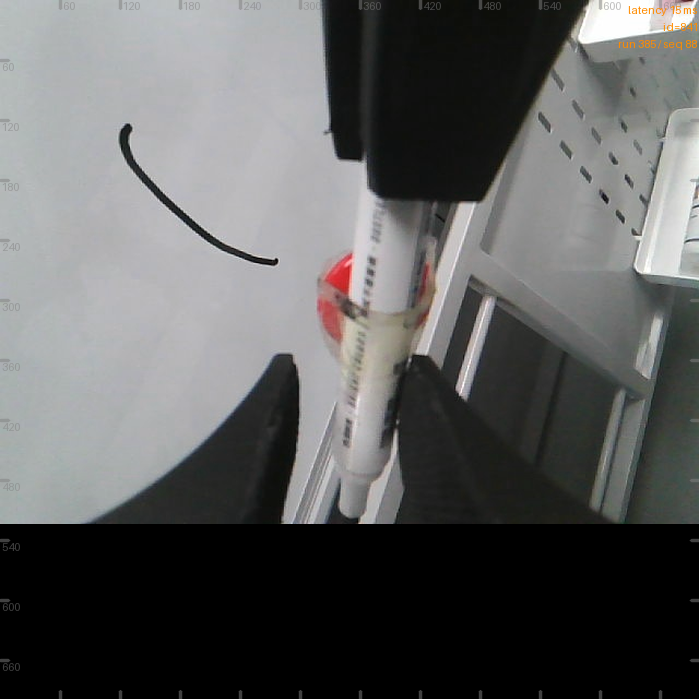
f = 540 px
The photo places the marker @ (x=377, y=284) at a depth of 4.1 inches.
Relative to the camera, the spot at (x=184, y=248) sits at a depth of 8.9 inches.
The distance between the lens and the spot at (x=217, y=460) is 2.9 inches.
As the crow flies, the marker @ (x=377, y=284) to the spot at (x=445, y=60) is 1.8 inches.
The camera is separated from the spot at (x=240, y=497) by 2.6 inches.
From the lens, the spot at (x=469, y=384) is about 14.6 inches away.
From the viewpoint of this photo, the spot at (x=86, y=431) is 8.1 inches away.
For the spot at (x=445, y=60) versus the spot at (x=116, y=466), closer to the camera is the spot at (x=445, y=60).
